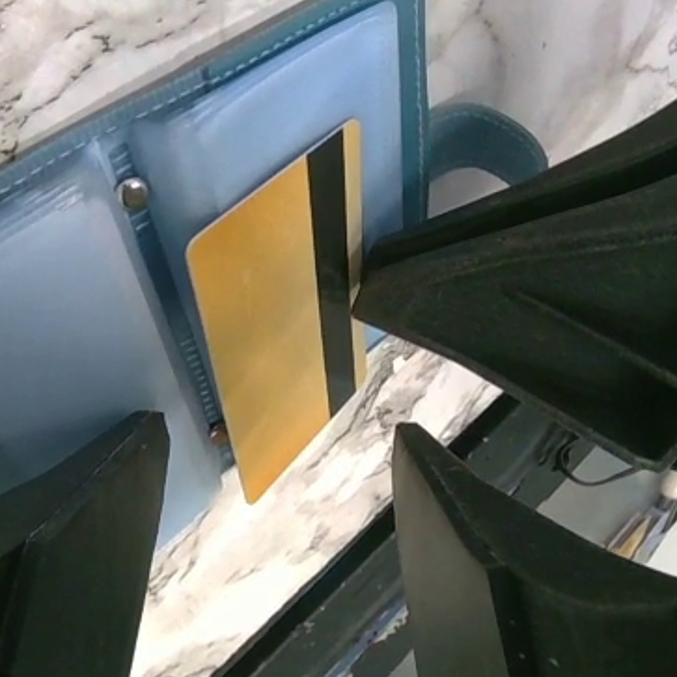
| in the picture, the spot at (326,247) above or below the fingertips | above |
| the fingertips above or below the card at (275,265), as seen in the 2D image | below |
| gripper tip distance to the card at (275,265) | 36 mm |
